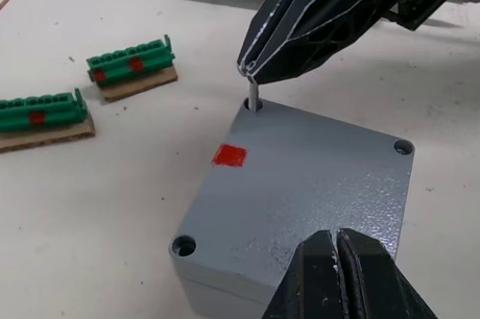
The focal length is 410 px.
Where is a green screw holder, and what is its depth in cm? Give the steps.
Location: (129, 64)
Endpoints: (89, 75), (171, 50)
Size in the image = √((171 − 89)² + (75 − 50)²) = 86 px
True size ≈ 4.8 cm
Distance from the camera = focal length × true size ÷ size in the image = 410 × 4.8 ÷ 86 = 22.9 cm
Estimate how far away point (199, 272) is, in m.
0.13
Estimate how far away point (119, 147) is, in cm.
21.7
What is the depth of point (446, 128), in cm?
24.9
